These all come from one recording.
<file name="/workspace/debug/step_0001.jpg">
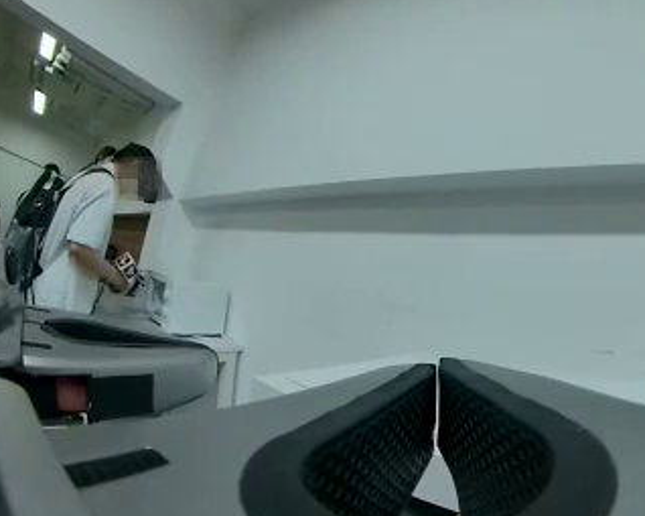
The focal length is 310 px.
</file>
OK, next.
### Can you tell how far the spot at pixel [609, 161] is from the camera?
The spot at pixel [609, 161] sits about 0.49 metres away.

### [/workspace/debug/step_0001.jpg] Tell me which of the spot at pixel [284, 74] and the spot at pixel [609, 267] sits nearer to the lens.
Should be the spot at pixel [609, 267].

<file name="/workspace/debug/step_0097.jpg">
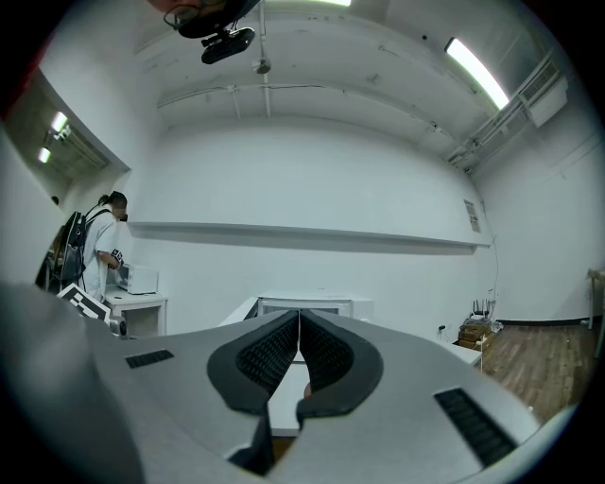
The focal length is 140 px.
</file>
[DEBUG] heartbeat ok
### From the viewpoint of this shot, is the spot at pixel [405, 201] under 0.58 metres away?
No.

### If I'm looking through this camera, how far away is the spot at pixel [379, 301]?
Looks like 1.17 metres.

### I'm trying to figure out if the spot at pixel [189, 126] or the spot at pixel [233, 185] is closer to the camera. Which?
The spot at pixel [233, 185] is nearer the lens.

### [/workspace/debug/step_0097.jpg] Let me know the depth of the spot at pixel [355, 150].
Roughly 1.43 metres from the viewpoint.

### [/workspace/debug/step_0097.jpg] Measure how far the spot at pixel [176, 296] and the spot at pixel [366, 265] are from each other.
That's roughly 1.81 metres.

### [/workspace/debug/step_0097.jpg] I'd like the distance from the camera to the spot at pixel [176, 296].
1.03 metres, roughly.

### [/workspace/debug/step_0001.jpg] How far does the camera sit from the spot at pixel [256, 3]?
About 2.04 metres.

